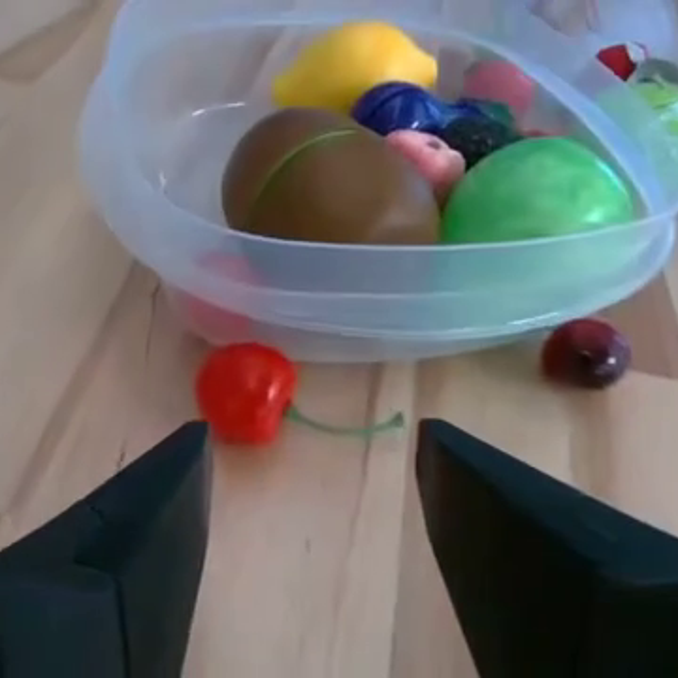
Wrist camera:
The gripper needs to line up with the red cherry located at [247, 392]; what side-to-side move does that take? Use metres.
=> Approximately 0.015 metres to the left.
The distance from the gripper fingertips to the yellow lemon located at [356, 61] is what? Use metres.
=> That's about 0.174 metres.
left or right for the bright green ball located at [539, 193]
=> I'd say right.
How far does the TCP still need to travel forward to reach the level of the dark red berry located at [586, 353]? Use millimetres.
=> About 65 millimetres.
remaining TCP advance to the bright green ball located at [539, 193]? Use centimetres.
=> 7.2 centimetres along the approach axis.
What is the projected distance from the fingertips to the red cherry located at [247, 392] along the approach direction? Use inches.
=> Looks like 1.6 inches.
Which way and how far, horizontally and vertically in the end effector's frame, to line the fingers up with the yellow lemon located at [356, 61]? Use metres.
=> The sideways and vertical offset from the gripper's axis to the yellow lemon located at [356, 61] is 0.024 metres to the right and 0.074 metres up.
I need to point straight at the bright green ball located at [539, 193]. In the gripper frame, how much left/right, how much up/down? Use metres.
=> Move 0.063 metres to the right and 0.035 metres up.
